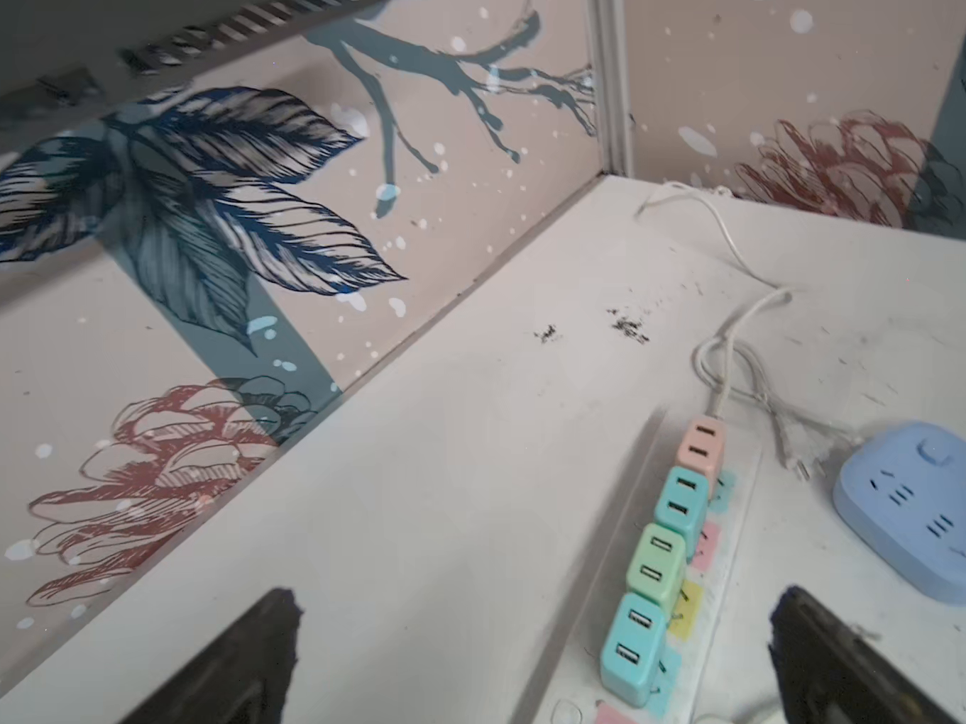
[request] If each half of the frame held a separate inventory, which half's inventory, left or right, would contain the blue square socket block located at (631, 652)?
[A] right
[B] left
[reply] [A]
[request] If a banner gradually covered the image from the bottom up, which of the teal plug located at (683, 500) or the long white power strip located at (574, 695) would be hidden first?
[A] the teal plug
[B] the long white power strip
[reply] [B]
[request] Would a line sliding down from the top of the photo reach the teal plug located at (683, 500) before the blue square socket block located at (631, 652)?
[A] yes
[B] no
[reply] [A]
